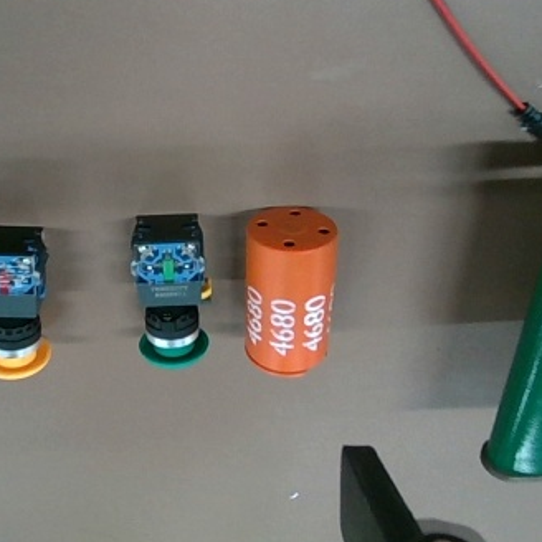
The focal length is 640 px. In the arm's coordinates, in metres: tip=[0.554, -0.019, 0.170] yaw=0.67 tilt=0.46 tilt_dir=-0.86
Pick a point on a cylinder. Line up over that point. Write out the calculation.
Cylinder: at (293, 242)
Where the gripper would land: (166, 156)
Offset right in the picture ≈ 0.060 m
Offset up in the picture ≈ -0.031 m
Picture right, in the arm's axes = (cos(yaw), sin(yaw)) = (cos(0.67), sin(0.67)) = (0.784, 0.621)
Picture up, in the arm's axes = (-sin(yaw), cos(yaw)) = (-0.621, 0.784)
Move = offset right · picture right + offset up · picture up = 0.060 · (0.784, 0.621) + (-0.031) · (-0.621, 0.784) = (0.066, 0.013) m
Target = tip + move = (0.554, -0.019) + (0.066, 0.013) = (0.620, -0.006) m
Distance to move = √(0.066² + 0.013²) = 0.067 m
Lined up already (within 0.02 m)? 0.067 ≥ 0.02, so no
